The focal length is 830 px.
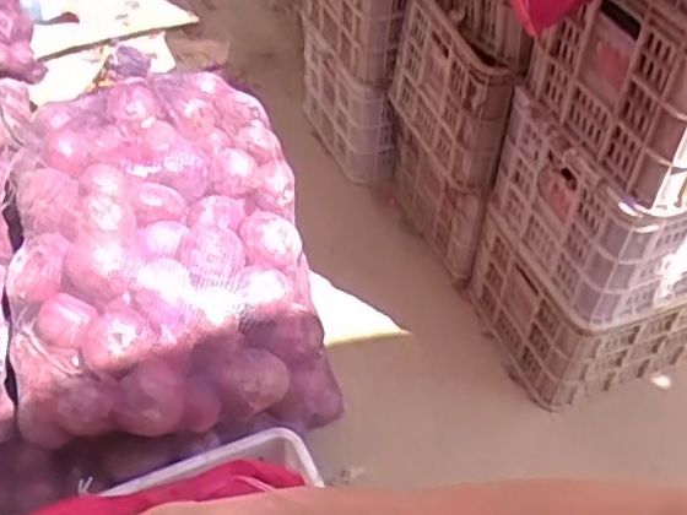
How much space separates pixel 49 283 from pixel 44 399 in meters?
0.164

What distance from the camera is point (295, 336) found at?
4.013ft

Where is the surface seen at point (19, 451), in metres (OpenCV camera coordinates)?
(-0.504, 0.303, 1.267)

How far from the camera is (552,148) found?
1.246 meters

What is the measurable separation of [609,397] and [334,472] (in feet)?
1.748

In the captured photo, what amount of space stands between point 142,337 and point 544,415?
2.586ft

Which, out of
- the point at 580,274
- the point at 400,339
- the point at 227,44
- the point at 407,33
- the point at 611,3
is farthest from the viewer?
the point at 227,44

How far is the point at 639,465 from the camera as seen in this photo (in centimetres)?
148.3

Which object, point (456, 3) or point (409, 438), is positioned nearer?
point (456, 3)

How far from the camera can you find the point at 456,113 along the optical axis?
4.693 feet

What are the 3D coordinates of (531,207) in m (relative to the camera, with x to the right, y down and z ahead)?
(0.311, -0.082, 1.392)

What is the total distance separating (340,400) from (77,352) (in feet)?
1.876

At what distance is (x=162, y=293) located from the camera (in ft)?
3.722

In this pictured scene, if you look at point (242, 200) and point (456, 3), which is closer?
point (242, 200)

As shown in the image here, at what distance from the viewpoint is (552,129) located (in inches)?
47.32

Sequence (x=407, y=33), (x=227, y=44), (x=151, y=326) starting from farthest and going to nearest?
(x=227, y=44), (x=407, y=33), (x=151, y=326)

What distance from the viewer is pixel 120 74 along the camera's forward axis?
4.309 ft

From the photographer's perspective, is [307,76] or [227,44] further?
[227,44]

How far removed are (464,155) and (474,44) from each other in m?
0.215

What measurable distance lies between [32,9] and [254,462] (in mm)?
1520

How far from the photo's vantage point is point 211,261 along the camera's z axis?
1174 mm

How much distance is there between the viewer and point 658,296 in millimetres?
1386

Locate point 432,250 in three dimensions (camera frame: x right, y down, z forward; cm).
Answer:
(18.9, -1.4, 178.4)
